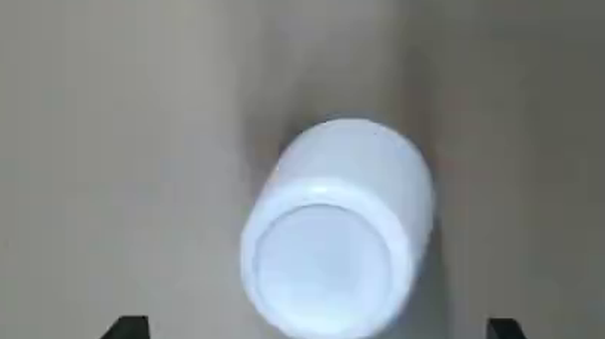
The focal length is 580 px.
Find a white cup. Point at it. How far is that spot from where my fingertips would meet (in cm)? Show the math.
Where the fingertips would meet: pixel (322, 329), depth: about 15.6 cm
White cup: pixel (335, 237), depth: about 18.0 cm
Forward = object depth - fingertip depth = 18.0 - 15.6 = 2.4 cm
Right of the fingertips: about 0.3 cm
Down from the fingertips: about -2.1 cm
Straight-line distance = sqrt(forward^2 + right^2 + down^2) = sqrt(2.4^2 + 0.3^2 + (-2.1)^2) = 3.2 cm
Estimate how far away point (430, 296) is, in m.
0.267
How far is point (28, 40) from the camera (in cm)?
27.1
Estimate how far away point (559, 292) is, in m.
0.260
